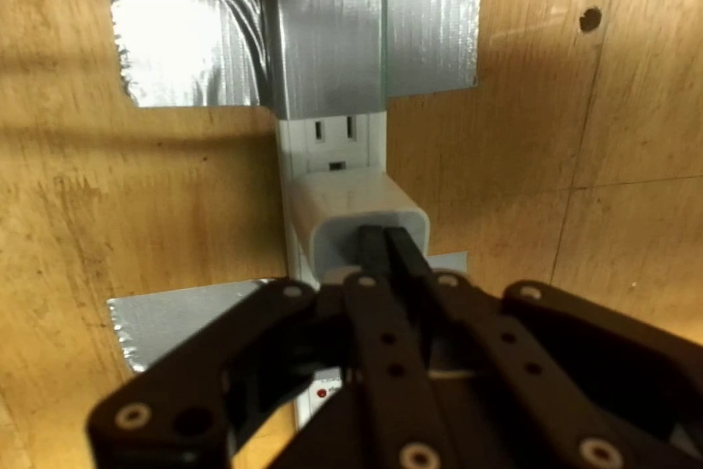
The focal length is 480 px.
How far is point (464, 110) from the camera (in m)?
0.229
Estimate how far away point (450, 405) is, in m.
0.087
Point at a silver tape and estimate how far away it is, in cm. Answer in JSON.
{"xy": [284, 55], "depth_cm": 18.1}
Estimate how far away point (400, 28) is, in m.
0.209
